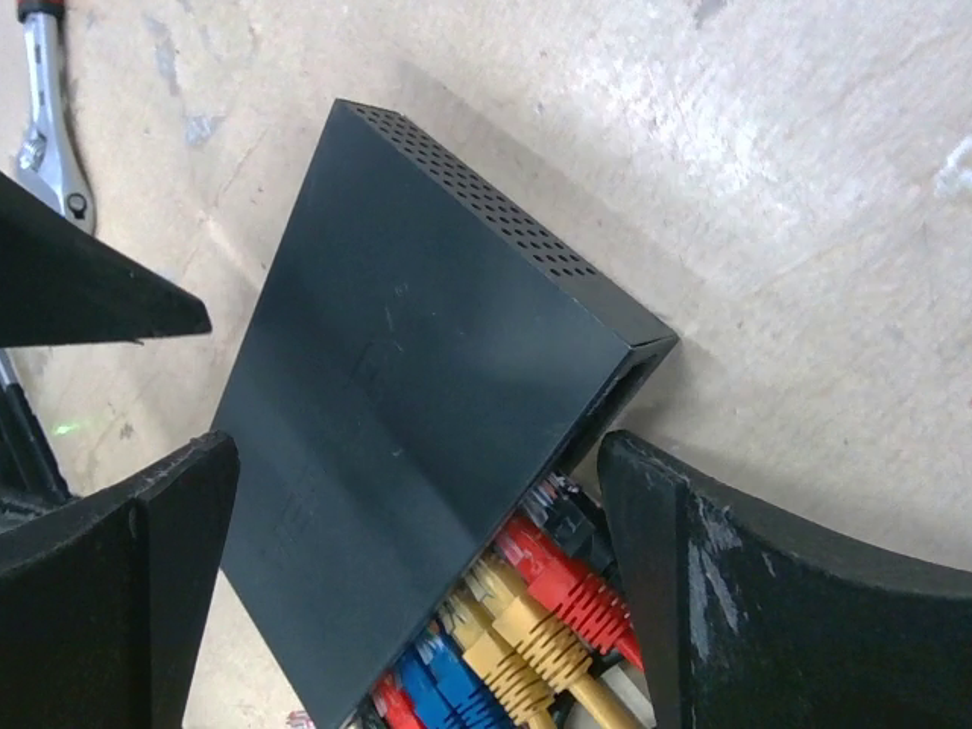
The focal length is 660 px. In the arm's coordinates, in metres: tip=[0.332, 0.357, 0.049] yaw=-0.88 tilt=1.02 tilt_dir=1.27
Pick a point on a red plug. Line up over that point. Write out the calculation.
Red plug: at (570, 585)
Spot straight below the gripper: (443, 484)
Offset right in the image: about 0.027 m
Offset up in the image: about -0.020 m
Image right, in the arm's axes = (cos(yaw), sin(yaw)) = (cos(-0.88), sin(-0.88)) = (0.637, -0.771)
Image up, in the arm's axes = (-sin(yaw), cos(yaw)) = (0.771, 0.637)
Move = offset right * image right + offset up * image up = 0.027 * (0.637, -0.771) + (-0.020) * (0.771, 0.637) = (0.002, -0.034) m
Goal = tip + move = (0.332, 0.357) + (0.002, -0.034) = (0.334, 0.323) m
Distance to move = sqrt(0.002^2 + (-0.034)^2) = 0.034 m
Lined up before moving (within 0.02 m)? 0.034 >= 0.02, so no
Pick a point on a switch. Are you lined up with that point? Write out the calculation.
Switch: at (421, 365)
Spot straight below the gripper: (443, 484)
Offset right in the image: about -0.005 m
Offset up in the image: about 0.028 m
Image right, in the arm's axes = (cos(yaw), sin(yaw)) = (cos(-0.88), sin(-0.88)) = (0.637, -0.771)
Image up, in the arm's axes = (-sin(yaw), cos(yaw)) = (0.771, 0.637)
Move = offset right * image right + offset up * image up = -0.005 * (0.637, -0.771) + 0.028 * (0.771, 0.637) = (0.018, 0.022) m
Goal = tip + move = (0.332, 0.357) + (0.018, 0.022) = (0.350, 0.379) m
Distance to move = sqrt(0.018^2 + 0.022^2) = 0.028 m
Lined up (within 0.02 m)? 0.028 >= 0.02, so no
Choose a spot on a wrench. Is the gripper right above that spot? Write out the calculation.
Wrench: at (53, 122)
Spot straight below the gripper: (443, 484)
Offset right in the image: about -0.248 m
Offset up in the image: about 0.145 m
Image right, in the arm's axes = (cos(yaw), sin(yaw)) = (cos(-0.88), sin(-0.88)) = (0.637, -0.771)
Image up, in the arm's axes = (-sin(yaw), cos(yaw)) = (0.771, 0.637)
Move = offset right * image right + offset up * image up = -0.248 * (0.637, -0.771) + 0.145 * (0.771, 0.637) = (-0.046, 0.284) m
Goal = tip + move = (0.332, 0.357) + (-0.046, 0.284) = (0.286, 0.641) m
Distance to move = sqrt((-0.046)^2 + 0.284^2) = 0.288 m
Lined up (within 0.02 m)? 0.288 >= 0.02, so no
